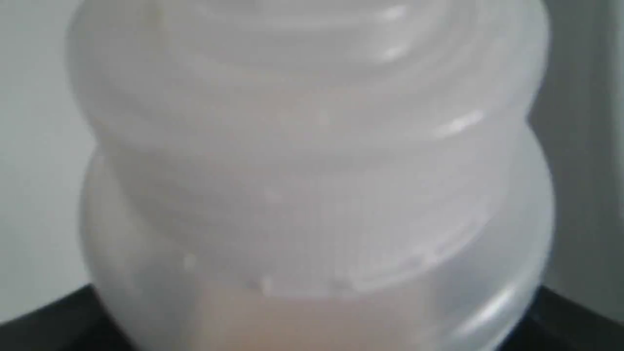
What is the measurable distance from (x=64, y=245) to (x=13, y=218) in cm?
4.8

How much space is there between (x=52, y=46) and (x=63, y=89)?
0.088m

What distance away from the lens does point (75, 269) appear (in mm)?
323

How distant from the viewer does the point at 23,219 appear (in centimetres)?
34.2

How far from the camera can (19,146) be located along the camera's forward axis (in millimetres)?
393

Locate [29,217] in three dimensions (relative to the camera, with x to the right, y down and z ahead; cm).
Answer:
(-22.2, 4.1, 34.4)

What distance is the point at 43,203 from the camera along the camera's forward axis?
1.171ft

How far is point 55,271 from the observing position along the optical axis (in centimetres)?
31.7

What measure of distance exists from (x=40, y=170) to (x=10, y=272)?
10.1 cm

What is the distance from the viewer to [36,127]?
41.4 centimetres

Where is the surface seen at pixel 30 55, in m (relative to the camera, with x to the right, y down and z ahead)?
(-0.315, -0.122, 0.490)

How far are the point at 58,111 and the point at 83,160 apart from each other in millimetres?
74

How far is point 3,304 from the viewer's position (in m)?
0.292

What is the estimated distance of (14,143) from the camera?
15.51 inches

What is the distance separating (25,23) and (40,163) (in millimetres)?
251

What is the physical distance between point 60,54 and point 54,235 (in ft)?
0.863

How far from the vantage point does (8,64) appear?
46.9 centimetres

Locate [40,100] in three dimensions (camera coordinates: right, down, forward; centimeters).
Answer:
(-27.4, -6.6, 44.2)

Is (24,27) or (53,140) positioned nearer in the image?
(53,140)
